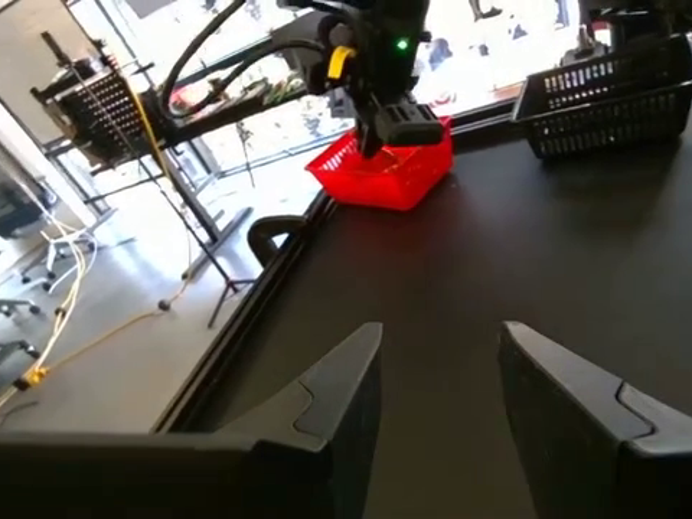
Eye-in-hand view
Operator: what depth is the point at <114, 358> at
Robot: about 97.3 inches
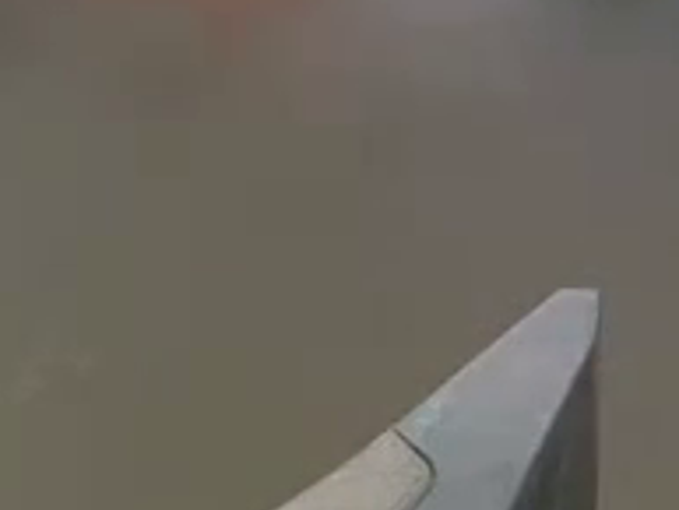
Operator: what depth is the point at <427, 300> at
Robot: about 12.6 inches
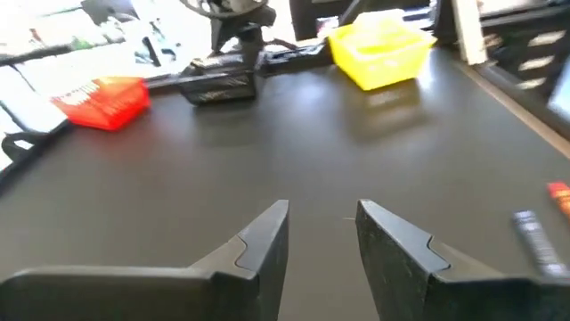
Operator: what depth is the point at <144, 111> at
Robot: about 21.2 inches
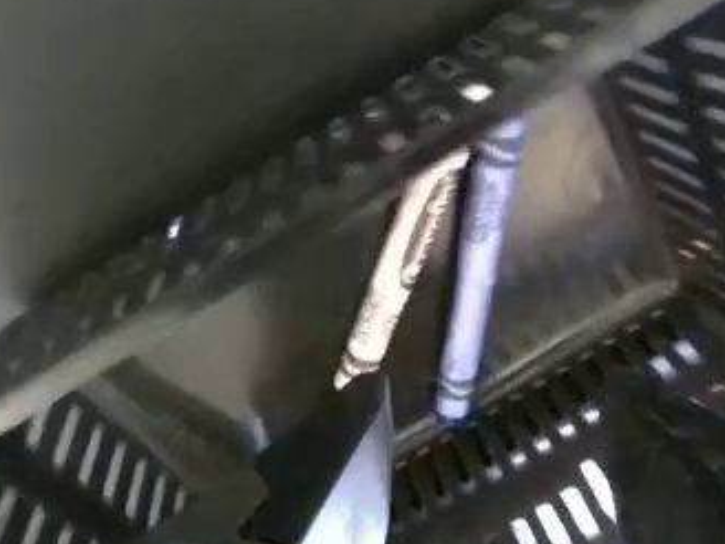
Operator: what depth is the point at <7, 492> at
Robot: about 4.9 inches
